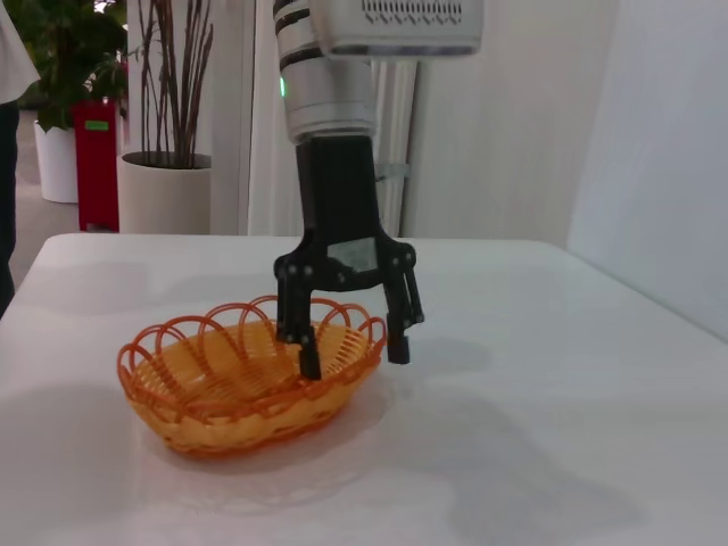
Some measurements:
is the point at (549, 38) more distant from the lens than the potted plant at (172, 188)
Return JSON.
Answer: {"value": false}
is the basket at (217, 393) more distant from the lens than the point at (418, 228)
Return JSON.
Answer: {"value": false}
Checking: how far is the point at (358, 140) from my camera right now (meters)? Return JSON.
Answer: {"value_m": 0.369}
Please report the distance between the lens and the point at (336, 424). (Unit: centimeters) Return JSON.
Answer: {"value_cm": 42.0}
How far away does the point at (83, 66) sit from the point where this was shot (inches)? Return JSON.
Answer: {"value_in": 111.6}
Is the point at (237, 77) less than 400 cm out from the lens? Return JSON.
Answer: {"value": true}
